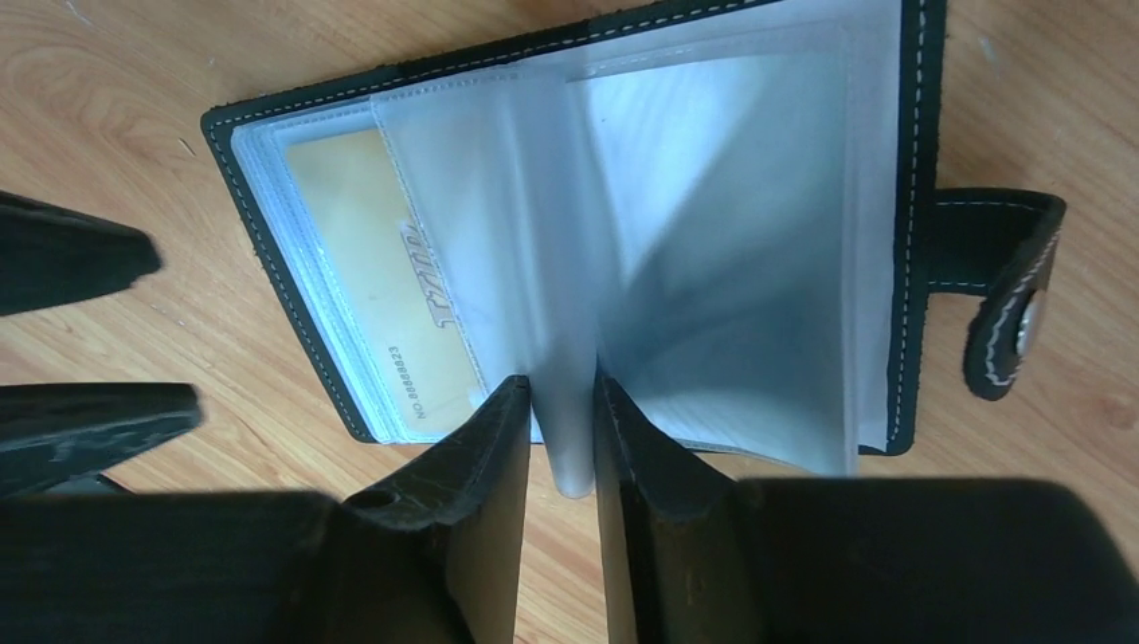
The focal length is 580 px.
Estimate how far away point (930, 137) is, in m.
0.099
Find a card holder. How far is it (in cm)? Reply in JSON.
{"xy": [618, 191], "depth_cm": 11.5}
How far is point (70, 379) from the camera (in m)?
0.222
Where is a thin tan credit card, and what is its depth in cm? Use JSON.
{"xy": [378, 254], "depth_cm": 13.8}
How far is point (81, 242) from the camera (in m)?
0.100
